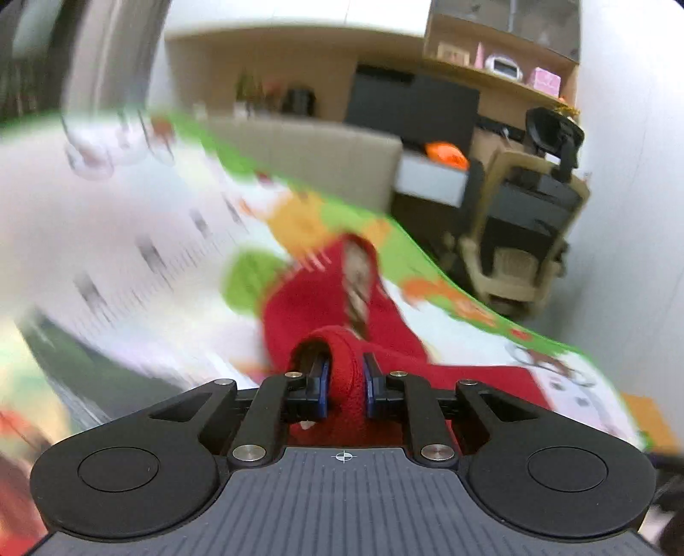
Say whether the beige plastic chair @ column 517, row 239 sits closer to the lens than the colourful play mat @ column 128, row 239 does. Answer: No
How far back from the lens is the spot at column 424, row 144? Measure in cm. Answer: Roughly 151.9 centimetres
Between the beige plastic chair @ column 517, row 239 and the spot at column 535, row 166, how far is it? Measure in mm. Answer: Roughly 300 millimetres
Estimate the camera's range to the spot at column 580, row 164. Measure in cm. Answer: Roughly 120.6 centimetres
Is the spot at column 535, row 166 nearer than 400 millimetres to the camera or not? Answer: No
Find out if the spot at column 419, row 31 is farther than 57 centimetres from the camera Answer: Yes
